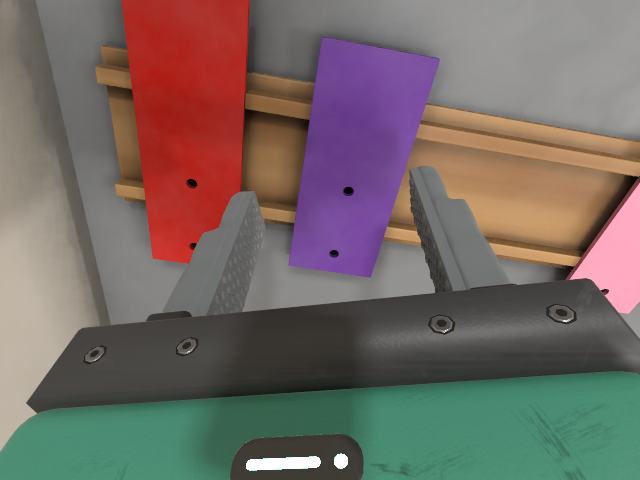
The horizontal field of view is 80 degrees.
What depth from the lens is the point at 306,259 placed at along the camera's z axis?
24.3 centimetres

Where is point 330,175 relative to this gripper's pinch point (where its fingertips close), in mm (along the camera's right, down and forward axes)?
(0, -18, 45)

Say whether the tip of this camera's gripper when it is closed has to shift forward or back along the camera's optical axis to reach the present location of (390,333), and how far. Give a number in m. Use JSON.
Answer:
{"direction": "back", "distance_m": 0.093}

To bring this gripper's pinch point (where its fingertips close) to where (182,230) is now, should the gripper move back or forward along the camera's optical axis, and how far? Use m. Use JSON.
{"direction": "forward", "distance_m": 0.070}

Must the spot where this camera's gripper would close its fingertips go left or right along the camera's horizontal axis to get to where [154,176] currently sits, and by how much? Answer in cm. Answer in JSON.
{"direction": "left", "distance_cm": 9.9}

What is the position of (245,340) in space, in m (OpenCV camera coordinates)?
(-0.015, 0.020, 0.076)

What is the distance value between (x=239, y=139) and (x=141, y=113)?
50mm

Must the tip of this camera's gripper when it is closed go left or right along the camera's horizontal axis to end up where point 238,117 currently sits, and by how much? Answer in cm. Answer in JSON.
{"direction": "left", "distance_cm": 4.7}

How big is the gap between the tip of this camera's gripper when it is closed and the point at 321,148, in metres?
0.05

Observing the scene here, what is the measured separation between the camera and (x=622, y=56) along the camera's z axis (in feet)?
0.60

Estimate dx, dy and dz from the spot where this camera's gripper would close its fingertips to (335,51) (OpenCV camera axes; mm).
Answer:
(1, -68, 9)

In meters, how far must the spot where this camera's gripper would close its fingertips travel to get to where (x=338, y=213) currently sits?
0.06

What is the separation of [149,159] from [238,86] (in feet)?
0.22

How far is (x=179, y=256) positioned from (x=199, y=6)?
14.3cm

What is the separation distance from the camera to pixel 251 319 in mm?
80

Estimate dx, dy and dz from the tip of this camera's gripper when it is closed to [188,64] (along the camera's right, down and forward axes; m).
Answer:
(-0.068, -0.065, 0.014)

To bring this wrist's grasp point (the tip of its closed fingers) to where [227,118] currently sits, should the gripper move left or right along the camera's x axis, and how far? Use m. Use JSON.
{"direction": "left", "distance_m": 0.053}

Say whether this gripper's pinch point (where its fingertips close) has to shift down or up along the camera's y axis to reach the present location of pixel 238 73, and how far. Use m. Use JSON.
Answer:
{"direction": "up", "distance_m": 0.061}

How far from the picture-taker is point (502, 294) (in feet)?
0.24

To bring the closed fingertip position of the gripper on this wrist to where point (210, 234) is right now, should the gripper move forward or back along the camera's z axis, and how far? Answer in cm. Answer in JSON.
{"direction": "back", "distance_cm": 2.7}
